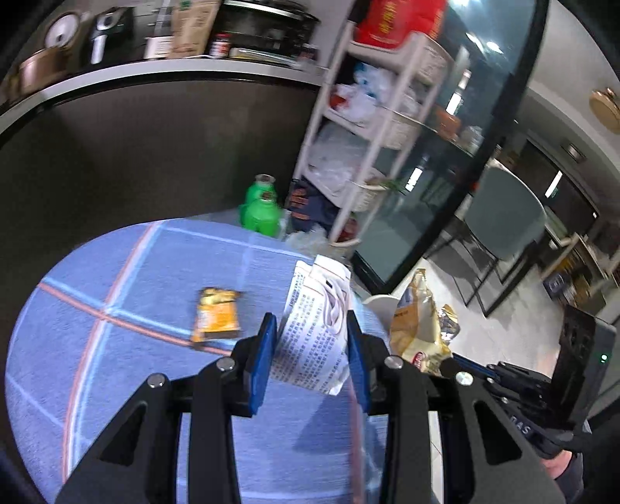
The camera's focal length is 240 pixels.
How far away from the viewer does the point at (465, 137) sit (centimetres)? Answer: ~63 cm
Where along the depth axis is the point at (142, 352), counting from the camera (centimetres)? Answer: ~20 cm
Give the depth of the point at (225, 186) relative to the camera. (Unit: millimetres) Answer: ~1087 mm
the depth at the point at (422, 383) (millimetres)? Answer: ~61 mm
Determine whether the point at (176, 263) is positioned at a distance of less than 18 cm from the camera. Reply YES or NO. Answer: NO
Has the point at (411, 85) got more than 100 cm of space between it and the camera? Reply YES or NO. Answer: NO
